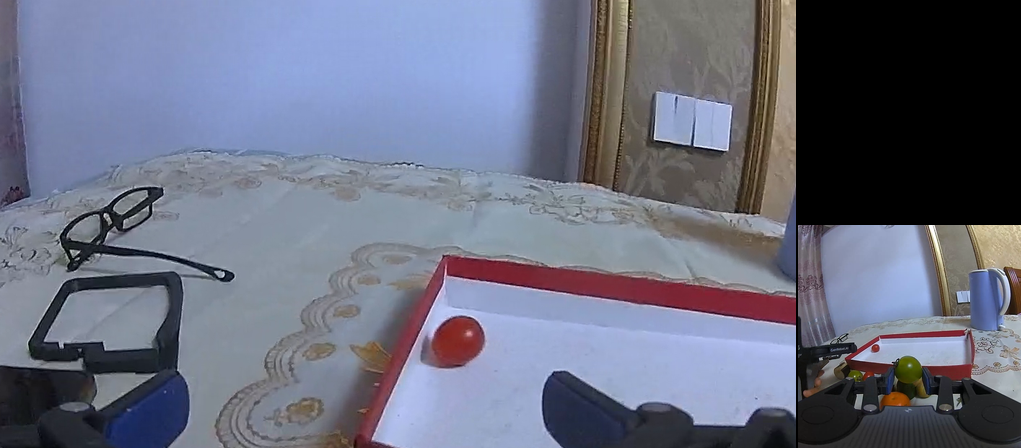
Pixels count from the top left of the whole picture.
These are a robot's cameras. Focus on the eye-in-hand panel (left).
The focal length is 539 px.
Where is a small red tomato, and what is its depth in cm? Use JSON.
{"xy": [458, 341], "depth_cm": 27.1}
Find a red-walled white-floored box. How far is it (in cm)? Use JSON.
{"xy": [657, 293], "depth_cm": 30.7}
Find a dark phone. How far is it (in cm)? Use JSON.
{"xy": [15, 395], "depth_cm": 21.5}
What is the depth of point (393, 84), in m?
0.979
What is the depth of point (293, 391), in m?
0.254
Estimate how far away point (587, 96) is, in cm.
85.9
